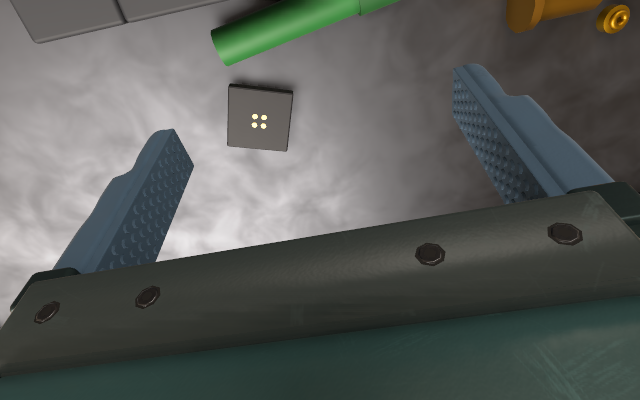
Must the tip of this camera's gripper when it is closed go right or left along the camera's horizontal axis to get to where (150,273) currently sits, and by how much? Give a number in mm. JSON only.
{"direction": "left", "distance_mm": 29}

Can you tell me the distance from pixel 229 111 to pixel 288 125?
6.6 centimetres

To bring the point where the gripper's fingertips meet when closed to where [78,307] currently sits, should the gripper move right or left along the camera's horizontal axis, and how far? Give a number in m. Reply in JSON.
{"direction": "left", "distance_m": 0.042}

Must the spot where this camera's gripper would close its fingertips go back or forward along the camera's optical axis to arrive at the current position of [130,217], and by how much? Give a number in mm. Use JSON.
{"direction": "back", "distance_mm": 36}

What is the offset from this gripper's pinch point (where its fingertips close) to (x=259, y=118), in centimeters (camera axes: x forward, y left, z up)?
(26.1, 6.4, 5.9)

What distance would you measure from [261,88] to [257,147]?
0.067m

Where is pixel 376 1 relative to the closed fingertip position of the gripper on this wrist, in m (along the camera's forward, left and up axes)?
(0.193, -0.056, 0.153)

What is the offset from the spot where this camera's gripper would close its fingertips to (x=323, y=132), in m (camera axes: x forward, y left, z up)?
(0.292, -0.007, 0.049)

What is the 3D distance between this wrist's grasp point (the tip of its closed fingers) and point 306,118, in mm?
289

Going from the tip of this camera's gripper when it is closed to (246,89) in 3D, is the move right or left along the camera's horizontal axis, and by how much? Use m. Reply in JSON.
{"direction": "left", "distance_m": 0.075}

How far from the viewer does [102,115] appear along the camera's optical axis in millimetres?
405

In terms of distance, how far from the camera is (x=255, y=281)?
64 millimetres

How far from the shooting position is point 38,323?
0.068 m

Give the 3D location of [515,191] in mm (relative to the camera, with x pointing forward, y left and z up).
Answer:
(97, -52, 2)

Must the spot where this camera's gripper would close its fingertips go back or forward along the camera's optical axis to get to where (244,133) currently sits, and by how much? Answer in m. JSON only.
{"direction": "forward", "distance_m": 0.268}

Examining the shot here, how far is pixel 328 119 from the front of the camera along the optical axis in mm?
434

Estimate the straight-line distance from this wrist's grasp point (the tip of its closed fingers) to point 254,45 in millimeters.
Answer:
241

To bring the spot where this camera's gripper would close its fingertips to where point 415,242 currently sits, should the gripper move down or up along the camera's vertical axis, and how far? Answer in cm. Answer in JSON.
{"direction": "down", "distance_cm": 3.9}

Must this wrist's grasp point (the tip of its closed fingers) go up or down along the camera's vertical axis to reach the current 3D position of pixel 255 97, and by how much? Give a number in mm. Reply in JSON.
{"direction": "up", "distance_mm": 79}

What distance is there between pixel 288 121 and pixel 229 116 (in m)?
0.065
